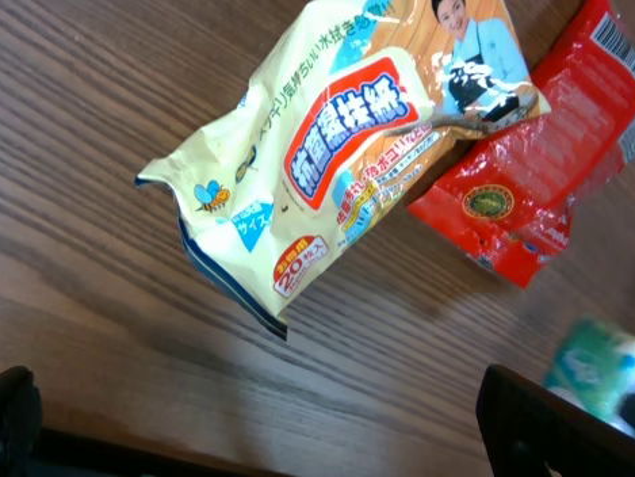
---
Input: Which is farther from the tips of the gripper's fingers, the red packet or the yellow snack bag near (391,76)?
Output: red packet
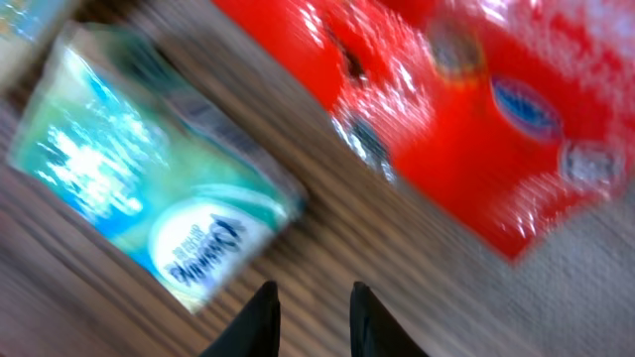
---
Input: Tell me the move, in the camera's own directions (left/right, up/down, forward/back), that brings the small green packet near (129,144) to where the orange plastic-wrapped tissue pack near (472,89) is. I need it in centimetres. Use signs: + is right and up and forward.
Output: (7.7, 0.9, -1.8)
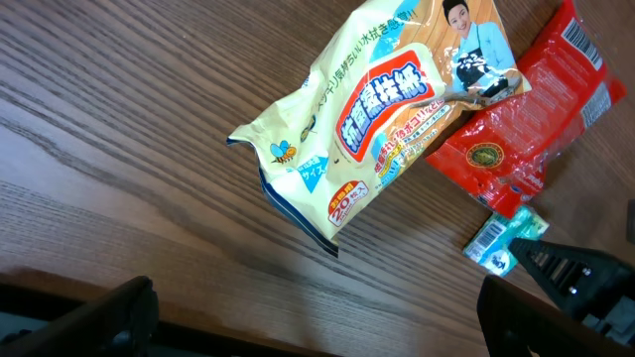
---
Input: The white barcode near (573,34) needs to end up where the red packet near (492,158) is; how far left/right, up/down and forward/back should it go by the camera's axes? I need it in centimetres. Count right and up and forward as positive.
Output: (-5.1, -9.4, 2.4)
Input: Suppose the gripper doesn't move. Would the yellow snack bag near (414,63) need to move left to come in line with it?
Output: Yep
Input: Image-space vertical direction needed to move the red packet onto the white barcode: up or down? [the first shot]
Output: up
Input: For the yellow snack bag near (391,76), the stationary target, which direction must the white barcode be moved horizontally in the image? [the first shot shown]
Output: left
